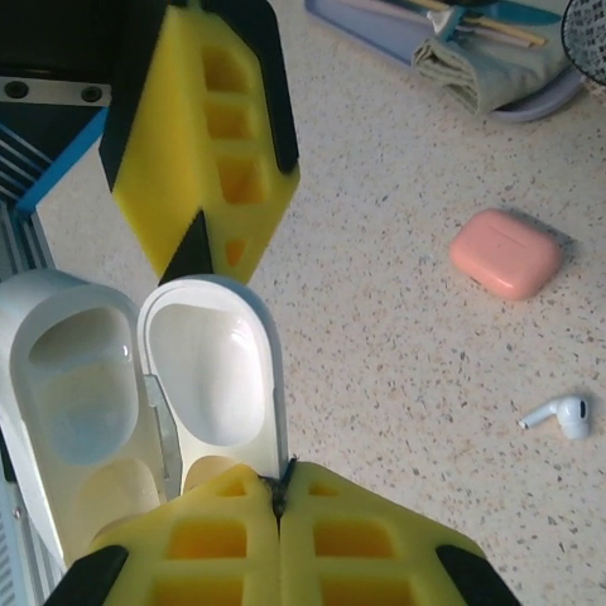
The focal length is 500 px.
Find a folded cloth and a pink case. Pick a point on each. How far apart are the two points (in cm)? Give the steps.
Folded cloth: at (474, 57), depth ≈ 32.9 cm
Pink case: at (505, 251), depth ≈ 28.8 cm
Gap across the image ≈ 13.5 cm
Depth gap = 32.9 − 28.8 = 4.1 cm
Distance = √(gap across the image² + depth gap²) = √(13.5² + 4.1²) = 14.1 cm
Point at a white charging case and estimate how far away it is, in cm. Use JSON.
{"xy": [208, 368], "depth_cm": 9.1}
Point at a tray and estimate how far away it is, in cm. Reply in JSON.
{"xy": [373, 32], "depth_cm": 44.1}
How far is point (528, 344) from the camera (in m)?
0.282
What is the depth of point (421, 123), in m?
0.381
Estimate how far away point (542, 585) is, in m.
0.238
